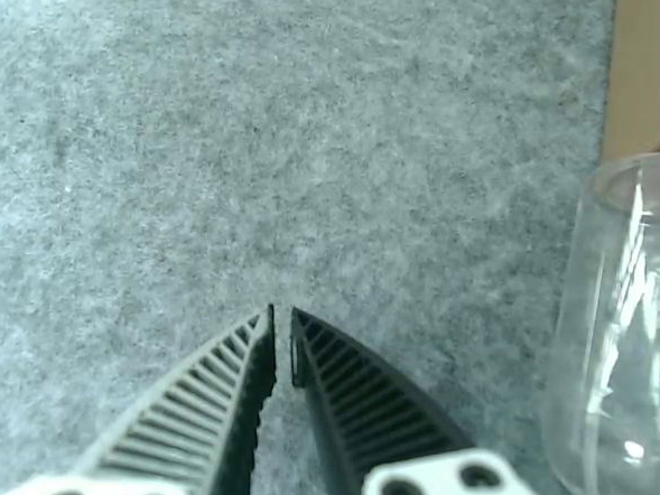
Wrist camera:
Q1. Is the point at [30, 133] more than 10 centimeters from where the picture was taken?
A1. yes

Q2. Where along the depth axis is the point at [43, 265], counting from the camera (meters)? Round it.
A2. 0.17 meters

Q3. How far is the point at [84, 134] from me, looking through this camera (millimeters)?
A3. 187 millimeters

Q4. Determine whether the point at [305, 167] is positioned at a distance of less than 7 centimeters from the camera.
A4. no

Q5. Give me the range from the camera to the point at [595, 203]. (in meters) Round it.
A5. 0.16 meters

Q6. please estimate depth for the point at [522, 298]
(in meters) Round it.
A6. 0.16 meters

